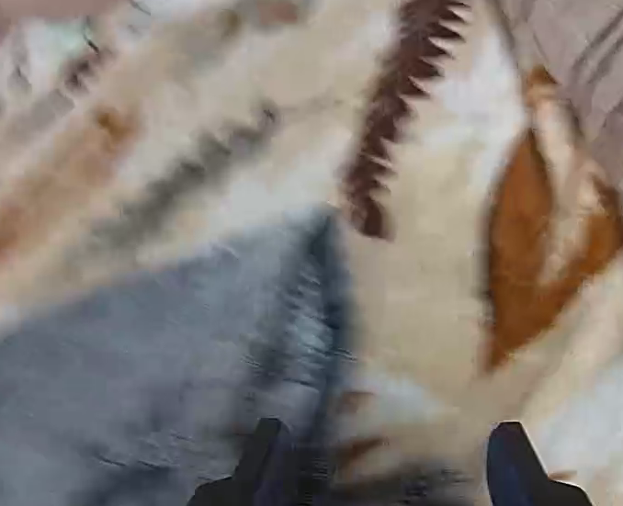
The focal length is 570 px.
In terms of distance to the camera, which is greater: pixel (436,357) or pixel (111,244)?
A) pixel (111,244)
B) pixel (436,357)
A)
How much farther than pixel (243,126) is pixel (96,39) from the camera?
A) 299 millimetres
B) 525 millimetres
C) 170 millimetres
C)
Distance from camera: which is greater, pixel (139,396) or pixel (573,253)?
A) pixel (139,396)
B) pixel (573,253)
A)
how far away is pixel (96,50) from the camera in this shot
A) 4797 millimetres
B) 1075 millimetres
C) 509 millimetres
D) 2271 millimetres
C)
